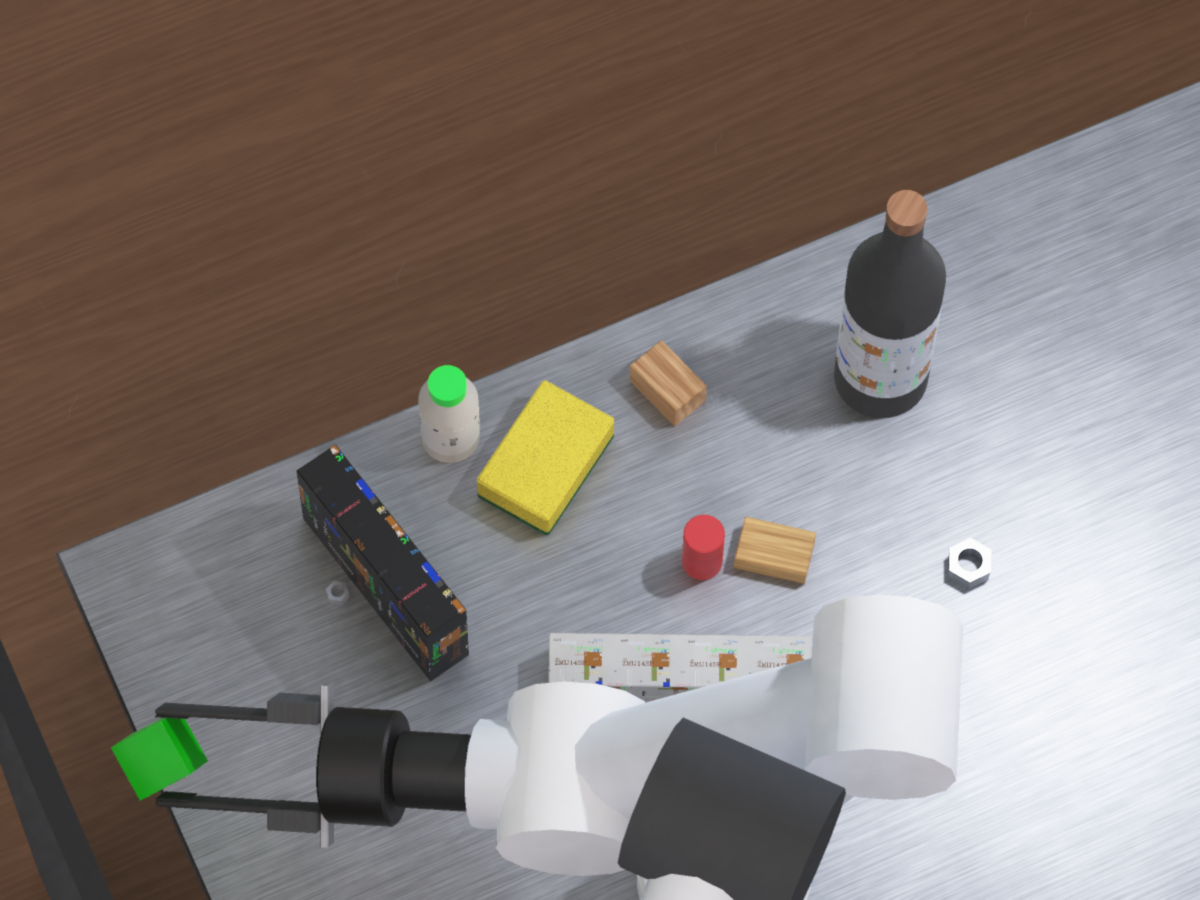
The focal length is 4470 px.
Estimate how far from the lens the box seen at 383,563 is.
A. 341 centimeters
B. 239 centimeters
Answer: A. 341 centimeters
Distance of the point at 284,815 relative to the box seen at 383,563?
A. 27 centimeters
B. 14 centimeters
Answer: A. 27 centimeters
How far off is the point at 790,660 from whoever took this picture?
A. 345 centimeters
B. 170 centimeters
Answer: A. 345 centimeters
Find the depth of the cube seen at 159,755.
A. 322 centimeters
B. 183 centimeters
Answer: A. 322 centimeters
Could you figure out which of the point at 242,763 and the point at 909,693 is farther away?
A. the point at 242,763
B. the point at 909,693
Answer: A. the point at 242,763
